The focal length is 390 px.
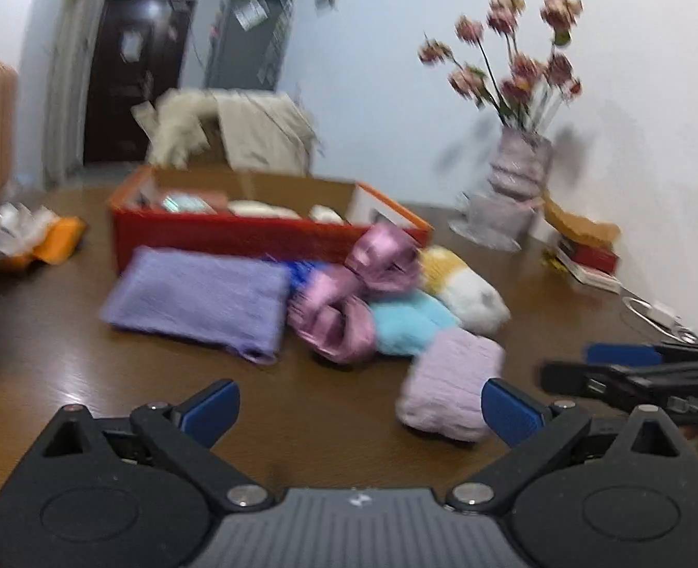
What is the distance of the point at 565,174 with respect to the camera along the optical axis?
2.565ft

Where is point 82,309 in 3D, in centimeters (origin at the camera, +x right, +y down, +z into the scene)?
(-22.6, 2.1, 27.1)

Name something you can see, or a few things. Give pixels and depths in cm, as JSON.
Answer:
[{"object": "pink satin bow", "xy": [348, 298], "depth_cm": 29.1}, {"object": "purple towel", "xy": [198, 298], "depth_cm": 27.5}, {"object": "yellow-white plush toy", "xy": [461, 282], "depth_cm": 35.3}, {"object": "light blue plush", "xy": [406, 319], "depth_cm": 30.4}, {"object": "lilac fluffy roll", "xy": [449, 382], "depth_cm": 22.6}, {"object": "red-orange box", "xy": [259, 236], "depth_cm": 35.2}]

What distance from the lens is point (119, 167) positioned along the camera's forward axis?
3.812 m

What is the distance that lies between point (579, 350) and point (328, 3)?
2.432 meters

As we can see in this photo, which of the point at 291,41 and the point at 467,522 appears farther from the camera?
the point at 291,41

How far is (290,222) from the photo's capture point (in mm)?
357

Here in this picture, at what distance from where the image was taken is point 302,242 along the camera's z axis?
36.8 centimetres

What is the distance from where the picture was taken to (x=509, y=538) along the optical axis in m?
0.047

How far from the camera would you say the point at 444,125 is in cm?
116.4

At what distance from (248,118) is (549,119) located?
34.83 inches

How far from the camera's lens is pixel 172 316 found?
0.264 m

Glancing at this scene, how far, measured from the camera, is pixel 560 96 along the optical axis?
761 millimetres

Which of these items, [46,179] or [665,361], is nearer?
[665,361]

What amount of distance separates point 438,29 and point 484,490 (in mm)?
1460

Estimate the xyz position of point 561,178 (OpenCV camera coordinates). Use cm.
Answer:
(50.1, -25.1, 79.4)

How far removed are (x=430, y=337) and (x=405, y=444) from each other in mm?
97

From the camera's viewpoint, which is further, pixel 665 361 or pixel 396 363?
pixel 396 363
